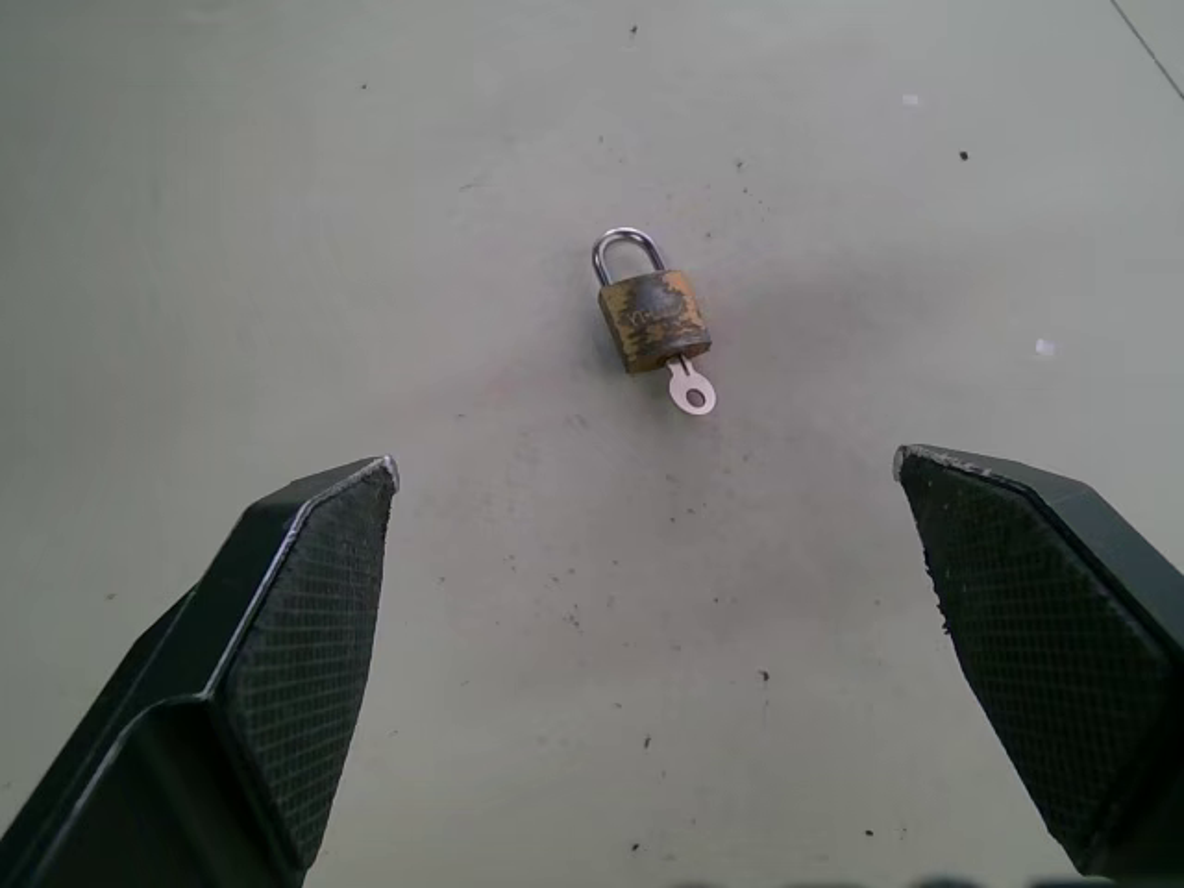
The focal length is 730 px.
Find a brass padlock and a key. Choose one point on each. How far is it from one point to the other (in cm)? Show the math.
Brass padlock: pixel (650, 319), depth ≈ 19.4 cm
Key: pixel (689, 389), depth ≈ 19.4 cm
Offset in the image plane ≈ 2.1 cm
Depth offset = 19.4 - 19.4 = 0.0 cm
Total distance = √(offset in the image plane² + depth offset²) = √(2.1² + 0.0²) = 2.1 cm
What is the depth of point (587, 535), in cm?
17.9
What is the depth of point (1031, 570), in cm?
7.3
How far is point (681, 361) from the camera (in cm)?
19.6
